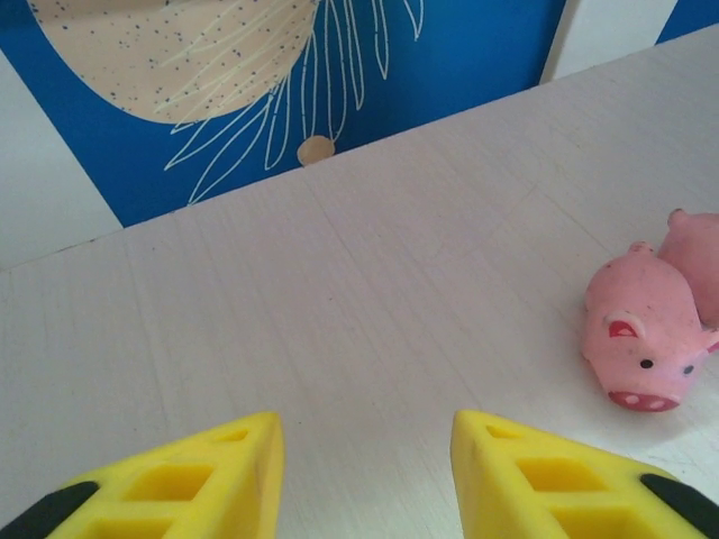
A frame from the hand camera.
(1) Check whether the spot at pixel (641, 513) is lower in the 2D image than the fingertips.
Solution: yes
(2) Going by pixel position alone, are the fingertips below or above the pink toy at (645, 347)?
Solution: below
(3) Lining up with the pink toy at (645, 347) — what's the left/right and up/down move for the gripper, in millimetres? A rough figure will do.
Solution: 76mm right and 1mm up
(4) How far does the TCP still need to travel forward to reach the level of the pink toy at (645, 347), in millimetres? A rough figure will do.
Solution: 30mm
